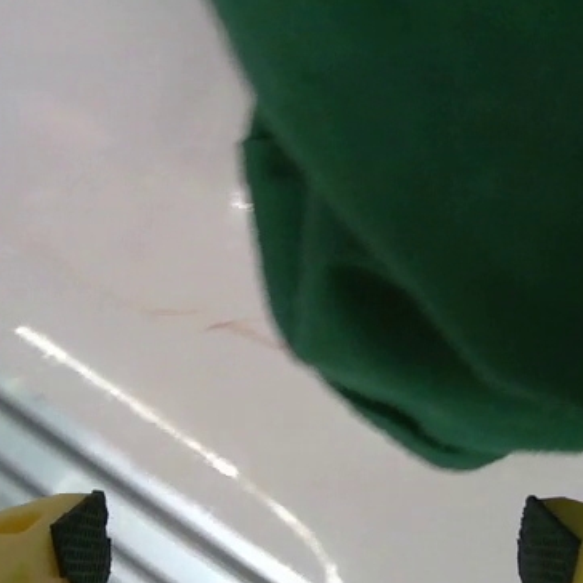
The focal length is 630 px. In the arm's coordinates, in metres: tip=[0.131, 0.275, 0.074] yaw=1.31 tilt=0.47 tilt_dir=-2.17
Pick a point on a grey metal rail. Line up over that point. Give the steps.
Grey metal rail: at (37, 414)
Going straight down, the gripper lands at: (399, 410)
Offset right in the picture ≈ -0.137 m
Offset up in the picture ≈ -0.045 m
Picture right, in the arm's axes = (cos(yaw), sin(yaw)) = (cos(1.31), sin(1.31)) = (0.258, 0.966)
Picture up, in the arm's axes = (-sin(yaw), cos(yaw)) = (-0.966, 0.258)
Move = offset right * picture right + offset up * picture up = -0.137 * (0.258, 0.966) + (-0.045) * (-0.966, 0.258) = (0.008, -0.144) m
Goal = tip + move = (0.131, 0.275) + (0.008, -0.144) = (0.139, 0.131) m
Distance to move = sqrt(0.008^2 + (-0.144)^2) = 0.144 m
Lined up before the move (within 0.02 m)? 0.144 >= 0.02, so no
